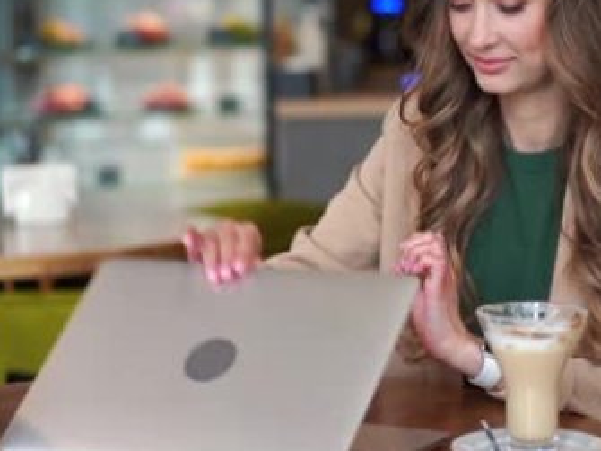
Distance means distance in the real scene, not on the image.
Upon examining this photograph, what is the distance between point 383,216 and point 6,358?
1.54 m

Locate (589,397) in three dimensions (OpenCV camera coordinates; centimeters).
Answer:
(32, 19, 218)

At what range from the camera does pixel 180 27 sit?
6.78 metres

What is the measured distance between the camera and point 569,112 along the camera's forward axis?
249cm

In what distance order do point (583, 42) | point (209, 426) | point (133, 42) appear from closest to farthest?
point (209, 426), point (583, 42), point (133, 42)

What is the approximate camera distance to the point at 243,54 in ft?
22.0

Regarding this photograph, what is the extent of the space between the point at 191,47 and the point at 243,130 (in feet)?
1.12

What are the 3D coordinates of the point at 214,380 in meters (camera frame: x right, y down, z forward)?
(-0.08, 0.15, 1.87)

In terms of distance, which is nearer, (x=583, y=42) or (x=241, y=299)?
(x=241, y=299)

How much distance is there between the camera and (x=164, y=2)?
6.79m

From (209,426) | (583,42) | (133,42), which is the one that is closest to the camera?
(209,426)

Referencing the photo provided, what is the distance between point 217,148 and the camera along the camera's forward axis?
677 centimetres

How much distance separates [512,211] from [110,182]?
4.53 metres

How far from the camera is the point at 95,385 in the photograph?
1945 mm

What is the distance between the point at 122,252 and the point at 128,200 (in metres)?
1.26

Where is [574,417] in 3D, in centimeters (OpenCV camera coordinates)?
(30, 21, 213)

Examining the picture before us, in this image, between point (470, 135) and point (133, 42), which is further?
point (133, 42)

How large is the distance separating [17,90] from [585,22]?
4.85m

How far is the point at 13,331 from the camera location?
400 centimetres

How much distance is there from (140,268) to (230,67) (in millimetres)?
4759

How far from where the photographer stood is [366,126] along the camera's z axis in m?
6.21

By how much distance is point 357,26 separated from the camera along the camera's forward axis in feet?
27.8
